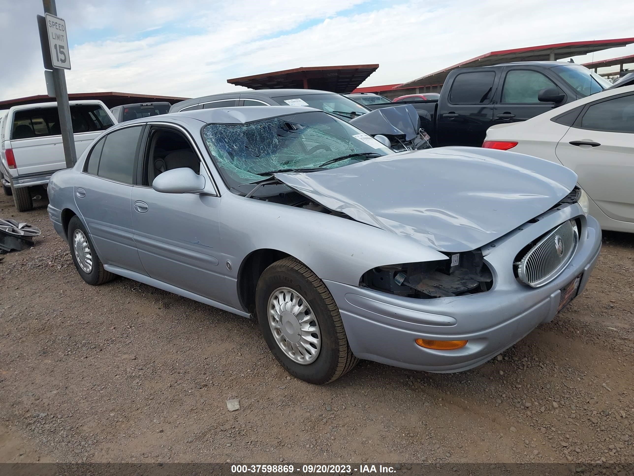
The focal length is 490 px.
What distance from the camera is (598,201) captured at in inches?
175

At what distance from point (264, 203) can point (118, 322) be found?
1.93 metres

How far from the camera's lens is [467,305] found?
2.18 m

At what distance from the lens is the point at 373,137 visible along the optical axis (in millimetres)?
4121

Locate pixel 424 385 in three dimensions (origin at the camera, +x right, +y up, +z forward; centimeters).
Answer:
(60, -82, 275)

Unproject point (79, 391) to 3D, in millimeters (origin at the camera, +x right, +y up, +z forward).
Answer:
(-1466, -946, 3037)

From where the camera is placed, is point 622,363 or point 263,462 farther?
point 622,363

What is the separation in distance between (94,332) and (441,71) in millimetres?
26971

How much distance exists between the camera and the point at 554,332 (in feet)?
10.2

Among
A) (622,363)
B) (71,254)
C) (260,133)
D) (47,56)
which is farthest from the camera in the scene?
(47,56)

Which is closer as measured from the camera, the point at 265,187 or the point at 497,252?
the point at 497,252

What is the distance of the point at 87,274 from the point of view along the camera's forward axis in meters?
4.77

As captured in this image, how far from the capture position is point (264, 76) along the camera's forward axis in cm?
1942

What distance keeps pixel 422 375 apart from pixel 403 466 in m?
0.74

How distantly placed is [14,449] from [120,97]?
2511 centimetres

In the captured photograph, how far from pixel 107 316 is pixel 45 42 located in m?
5.43

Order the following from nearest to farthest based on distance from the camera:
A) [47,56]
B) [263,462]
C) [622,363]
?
[263,462], [622,363], [47,56]

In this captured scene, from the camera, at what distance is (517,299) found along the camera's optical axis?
227 cm

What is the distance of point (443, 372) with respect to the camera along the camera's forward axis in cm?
236

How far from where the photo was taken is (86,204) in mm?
4297

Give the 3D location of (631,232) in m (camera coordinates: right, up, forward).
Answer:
(2.87, 0.05, 4.50)

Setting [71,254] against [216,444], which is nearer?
[216,444]

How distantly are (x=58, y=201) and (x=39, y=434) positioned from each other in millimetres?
2710
